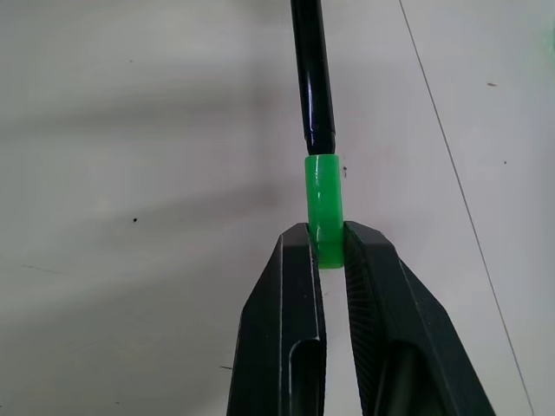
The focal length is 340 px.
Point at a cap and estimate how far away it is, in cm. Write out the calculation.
Location: (324, 208)
Edges: (321, 154), (328, 267)
Size in pixels = sqrt((328 - 321)**2 + (267 - 154)**2) = 113 px
Real size ~ 3.2 cm
Distance = focal length * real size / size in pixels = 340 * 3.2 / 113 = 9.6 cm
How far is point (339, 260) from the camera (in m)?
0.096
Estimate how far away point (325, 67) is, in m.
0.101
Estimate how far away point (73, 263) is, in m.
0.141
